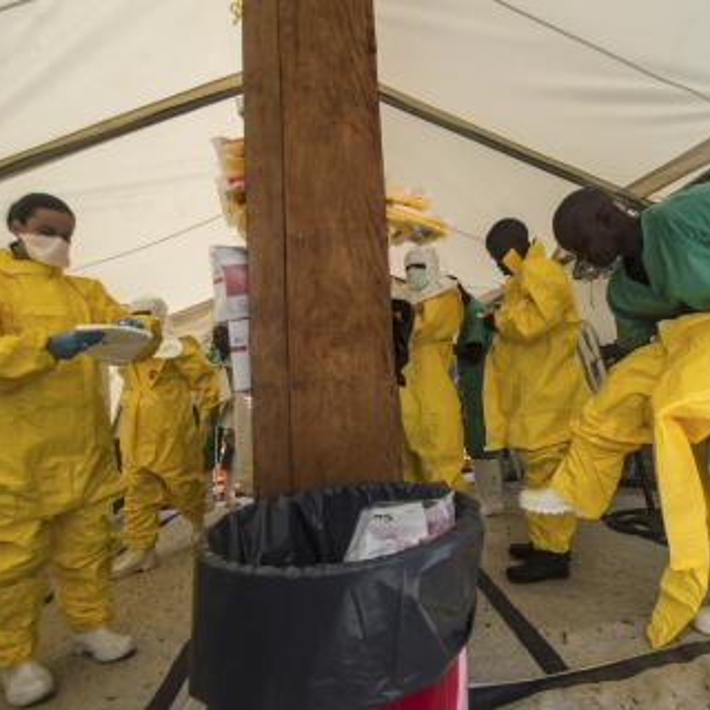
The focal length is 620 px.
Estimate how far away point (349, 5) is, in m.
1.471
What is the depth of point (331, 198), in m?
1.427
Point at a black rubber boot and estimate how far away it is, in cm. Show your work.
Location: (540, 566)
Edge pixels: (509, 575), (569, 562)
Size in the image = sqrt((569 - 509)^2 + (575 - 562)^2) = 61 px
Actual size ≈ 24.4 cm
Depth = focal length * actual size / size in the image = 620 * 24.4 / 61 = 248.0 cm
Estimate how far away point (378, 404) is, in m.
1.434
